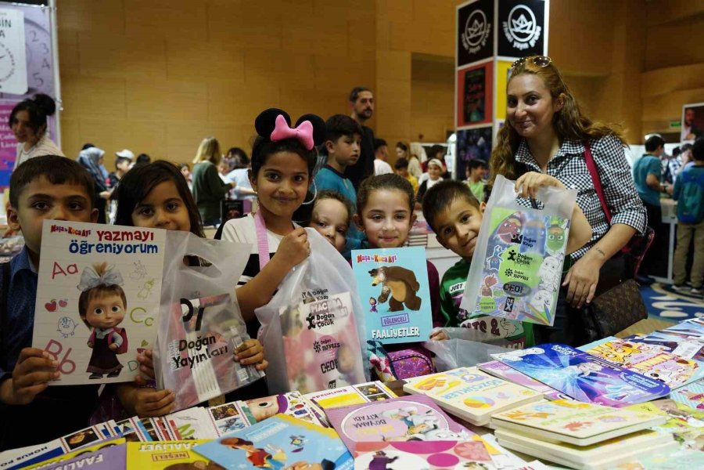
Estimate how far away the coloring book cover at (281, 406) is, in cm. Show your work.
Opposite edges: (244, 405), (321, 409)
Physical size ≈ 16.8 cm
Apparent size = sqrt((321 - 244)^2 + (409 - 405)^2) = 77 px
Focal length ≈ 480 px
Distance from the camera = focal length * physical size / apparent size = 480 * 16.8 / 77 = 104.7 cm
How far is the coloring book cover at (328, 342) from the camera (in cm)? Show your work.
Opposite edges: (313, 300), (331, 388)
Physical size ≈ 22.3 cm
Apparent size = sqrt((331 - 313)^2 + (388 - 300)^2) = 90 px
Distance from the camera = focal length * physical size / apparent size = 480 * 22.3 / 90 = 118.9 cm
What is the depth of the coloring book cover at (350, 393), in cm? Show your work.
Opposite edges: (303, 395), (397, 395)
Physical size ≈ 21.5 cm
Apparent size = 397 - 303 = 94 px
Distance from the camera = focal length * physical size / apparent size = 480 * 21.5 / 94 = 109.8 cm
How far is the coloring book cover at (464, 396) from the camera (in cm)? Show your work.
Opposite edges: (403, 385), (543, 397)
Physical size ≈ 31.1 cm
Apparent size = sqrt((543 - 403)^2 + (397 - 385)^2) = 141 px
Distance from the camera = focal length * physical size / apparent size = 480 * 31.1 / 141 = 105.9 cm
